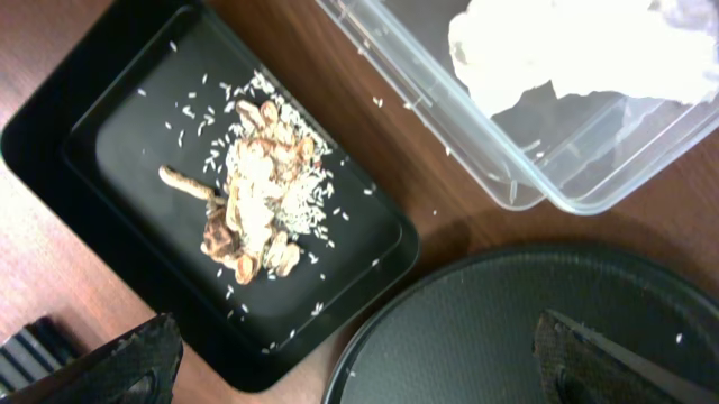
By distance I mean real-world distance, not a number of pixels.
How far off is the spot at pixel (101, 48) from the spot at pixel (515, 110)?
30.5 cm
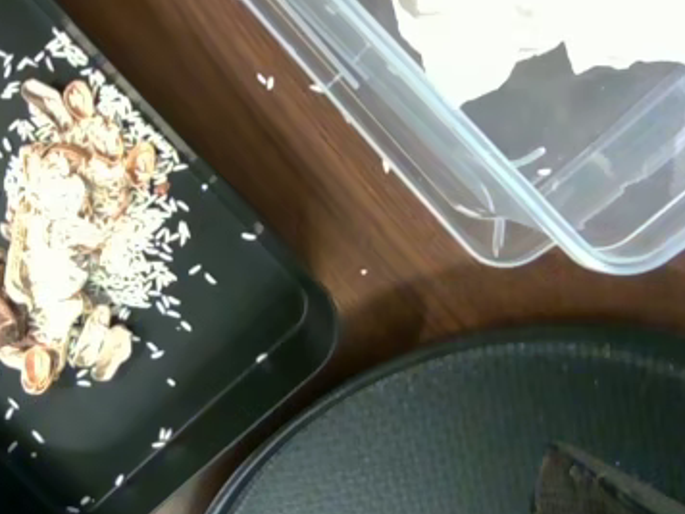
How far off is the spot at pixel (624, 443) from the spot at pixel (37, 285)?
28.2 cm
